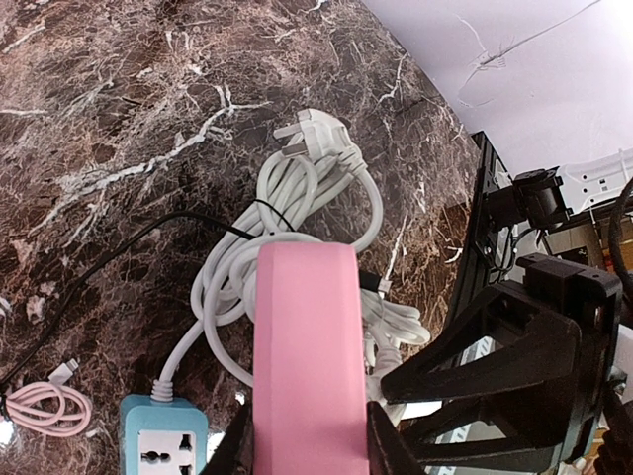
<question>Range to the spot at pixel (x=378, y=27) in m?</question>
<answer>Along the camera's viewing axis, the spot at pixel (x=378, y=27) is 0.48 m out.</answer>
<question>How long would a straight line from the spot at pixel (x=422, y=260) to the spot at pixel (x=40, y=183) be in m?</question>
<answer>In the real scene, the spot at pixel (x=422, y=260) and the spot at pixel (x=40, y=183) are separated by 0.37 m, point to point.</answer>
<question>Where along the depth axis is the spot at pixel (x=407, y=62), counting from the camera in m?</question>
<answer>The depth of the spot at pixel (x=407, y=62) is 0.50 m.</answer>
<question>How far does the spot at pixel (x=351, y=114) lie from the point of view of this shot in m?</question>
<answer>The distance between the lens and the spot at pixel (x=351, y=114) is 0.37 m.</answer>
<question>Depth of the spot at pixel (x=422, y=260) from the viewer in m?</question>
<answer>The spot at pixel (x=422, y=260) lies at roughly 0.38 m from the camera.</answer>
